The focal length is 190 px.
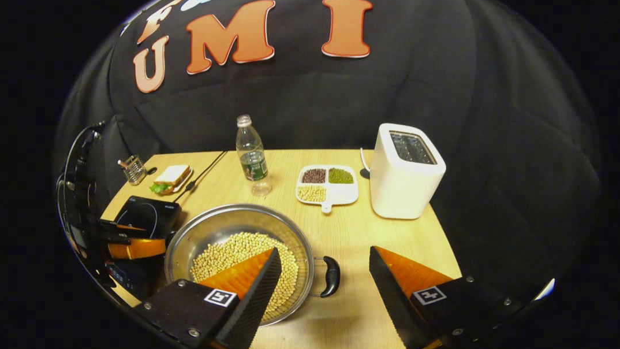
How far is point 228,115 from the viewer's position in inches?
25.09

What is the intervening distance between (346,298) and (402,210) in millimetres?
203

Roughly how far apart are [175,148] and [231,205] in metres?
0.686

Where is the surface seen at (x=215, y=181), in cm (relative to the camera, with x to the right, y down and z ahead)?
(-25.3, 1.8, 46.6)

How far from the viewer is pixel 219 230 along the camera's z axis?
29.2 centimetres

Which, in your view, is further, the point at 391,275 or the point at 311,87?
the point at 311,87

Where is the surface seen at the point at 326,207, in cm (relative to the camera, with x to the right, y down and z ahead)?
(3.2, 7.1, 36.3)

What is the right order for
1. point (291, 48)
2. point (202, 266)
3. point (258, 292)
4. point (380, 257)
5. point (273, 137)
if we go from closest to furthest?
point (258, 292) → point (380, 257) → point (202, 266) → point (291, 48) → point (273, 137)

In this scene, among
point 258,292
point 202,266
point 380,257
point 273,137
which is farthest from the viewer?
point 273,137

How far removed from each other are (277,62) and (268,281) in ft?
2.086

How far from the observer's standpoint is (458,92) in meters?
0.515

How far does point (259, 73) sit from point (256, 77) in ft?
0.062

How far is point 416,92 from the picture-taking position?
0.549 m

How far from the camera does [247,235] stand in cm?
29.7

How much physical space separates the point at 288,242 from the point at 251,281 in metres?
0.191

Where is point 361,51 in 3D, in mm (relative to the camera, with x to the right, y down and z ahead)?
(154, -444, 470)

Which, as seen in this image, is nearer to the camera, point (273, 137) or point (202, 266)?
point (202, 266)

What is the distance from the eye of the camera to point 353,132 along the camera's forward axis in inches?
26.50

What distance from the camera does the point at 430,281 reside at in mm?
72

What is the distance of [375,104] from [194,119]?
2.278ft

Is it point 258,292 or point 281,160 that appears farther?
point 281,160

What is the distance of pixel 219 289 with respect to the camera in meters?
0.075

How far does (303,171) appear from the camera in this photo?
46.6 cm
